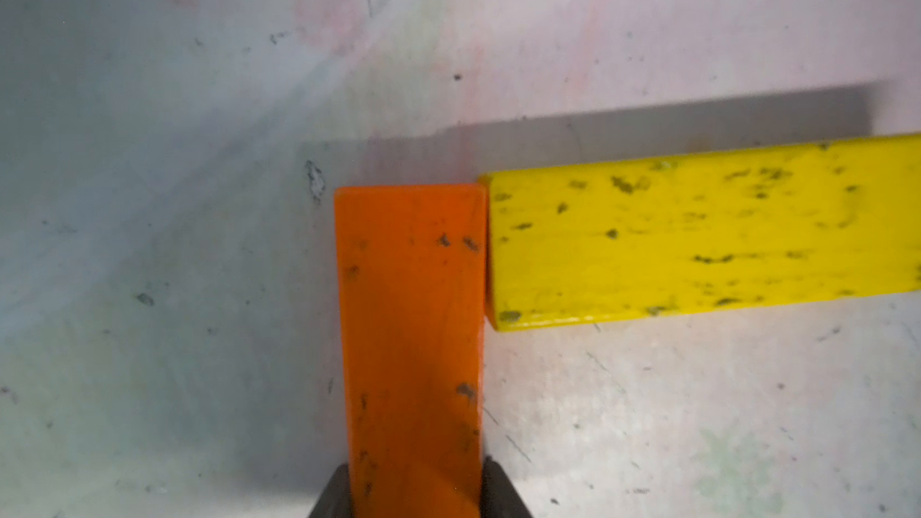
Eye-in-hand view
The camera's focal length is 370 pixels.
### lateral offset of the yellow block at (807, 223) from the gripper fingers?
right 2.9 in

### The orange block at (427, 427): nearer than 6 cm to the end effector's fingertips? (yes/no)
yes

